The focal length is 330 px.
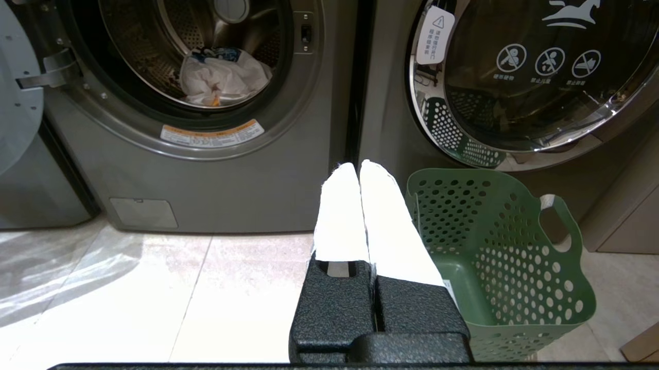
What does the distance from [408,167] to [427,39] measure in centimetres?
29.9

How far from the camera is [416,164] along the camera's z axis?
79.0cm

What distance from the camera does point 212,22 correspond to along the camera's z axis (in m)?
1.094

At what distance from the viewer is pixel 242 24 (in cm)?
108.9

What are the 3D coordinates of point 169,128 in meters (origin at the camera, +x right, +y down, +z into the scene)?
(-0.368, -0.133, 0.774)

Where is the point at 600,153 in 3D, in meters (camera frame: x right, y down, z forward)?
(0.649, -0.075, 0.773)

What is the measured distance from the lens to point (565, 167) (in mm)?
796

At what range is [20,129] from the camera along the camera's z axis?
0.634m

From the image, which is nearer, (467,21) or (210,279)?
(467,21)

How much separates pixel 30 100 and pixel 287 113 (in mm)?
480

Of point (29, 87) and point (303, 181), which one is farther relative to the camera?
point (303, 181)

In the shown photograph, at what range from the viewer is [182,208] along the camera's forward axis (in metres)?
0.897

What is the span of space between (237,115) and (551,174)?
783mm

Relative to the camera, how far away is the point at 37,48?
60.0 cm

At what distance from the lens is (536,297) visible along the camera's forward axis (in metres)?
0.669

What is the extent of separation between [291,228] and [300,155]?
268mm

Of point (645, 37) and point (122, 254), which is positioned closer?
point (645, 37)

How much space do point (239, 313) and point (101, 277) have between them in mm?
389

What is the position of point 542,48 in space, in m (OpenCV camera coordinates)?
(0.402, -0.256, 0.608)

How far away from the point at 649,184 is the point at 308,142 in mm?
862

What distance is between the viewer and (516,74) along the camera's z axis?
0.639 metres
